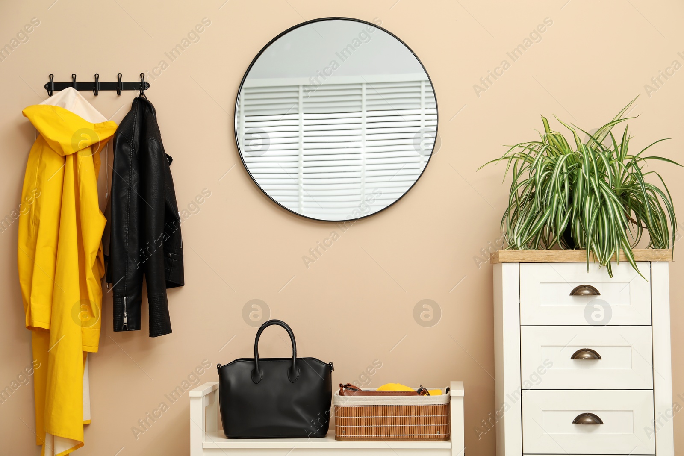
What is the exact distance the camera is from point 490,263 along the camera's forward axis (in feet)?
5.82

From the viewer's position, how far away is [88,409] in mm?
1786

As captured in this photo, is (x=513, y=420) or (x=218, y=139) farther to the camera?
(x=218, y=139)

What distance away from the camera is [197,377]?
1.81 m

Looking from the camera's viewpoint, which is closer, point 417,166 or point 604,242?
point 604,242

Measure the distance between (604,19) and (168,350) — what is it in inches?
82.8

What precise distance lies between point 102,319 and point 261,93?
3.56 ft

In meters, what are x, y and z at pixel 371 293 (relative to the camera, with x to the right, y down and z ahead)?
(0.11, 0.25, 1.80)

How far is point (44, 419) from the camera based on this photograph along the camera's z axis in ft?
5.63

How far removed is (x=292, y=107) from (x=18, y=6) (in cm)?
125

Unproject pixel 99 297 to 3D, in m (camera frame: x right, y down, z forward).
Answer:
(-0.91, 0.26, 1.78)

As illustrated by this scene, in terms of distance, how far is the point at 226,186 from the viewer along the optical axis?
1.87m

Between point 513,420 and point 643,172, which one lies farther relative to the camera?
point 643,172

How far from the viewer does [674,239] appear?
5.23 ft

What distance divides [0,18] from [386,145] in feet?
5.56

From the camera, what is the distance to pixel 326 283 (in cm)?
182

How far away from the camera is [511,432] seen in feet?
4.56

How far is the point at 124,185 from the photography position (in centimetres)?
174

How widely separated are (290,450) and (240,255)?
741mm

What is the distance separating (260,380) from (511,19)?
5.31 feet

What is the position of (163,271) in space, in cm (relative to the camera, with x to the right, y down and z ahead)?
(-65, 16, 172)
